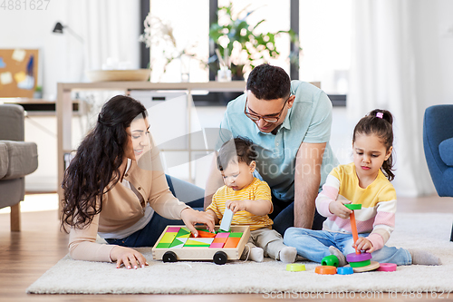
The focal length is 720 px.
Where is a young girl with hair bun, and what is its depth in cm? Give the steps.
Pixel: (363, 192)
Edge pixels: (343, 265), (383, 111)
Size in the image = √((383 − 343)² + (265 − 111)²) = 159 px
Physical size ≈ 63.7 cm
Distance from the camera = focal length × physical size ÷ size in the image = 720 × 63.7 ÷ 159 = 288.5 cm
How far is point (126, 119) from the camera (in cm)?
285.0
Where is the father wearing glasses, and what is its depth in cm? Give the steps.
Pixel: (283, 142)
Edge pixels: (266, 64), (299, 226)
Size in the image = √((299 − 266)² + (226 − 64)²) = 165 px
Physical size ≈ 71.3 cm
Distance from the camera = focal length × physical size ÷ size in the image = 720 × 71.3 ÷ 165 = 311.1 cm
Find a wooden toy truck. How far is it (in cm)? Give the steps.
Pixel: (201, 244)
Edge pixels: (152, 248), (247, 241)
Size in the image = √((247 − 152)² + (248 − 241)²) = 95 px
Physical size ≈ 38.3 cm
Distance from the camera = focal length × physical size ÷ size in the image = 720 × 38.3 ÷ 95 = 290.3 cm
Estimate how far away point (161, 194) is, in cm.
314.6
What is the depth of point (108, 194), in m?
2.927
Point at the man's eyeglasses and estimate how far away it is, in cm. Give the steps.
Pixel: (264, 117)
Edge pixels: (244, 113), (282, 112)
Size in the image = √((282 − 244)² + (113 − 112)²) = 38 px
Physical size ≈ 15.8 cm
Distance from the camera = focal length × physical size ÷ size in the image = 720 × 15.8 ÷ 38 = 299.4 cm
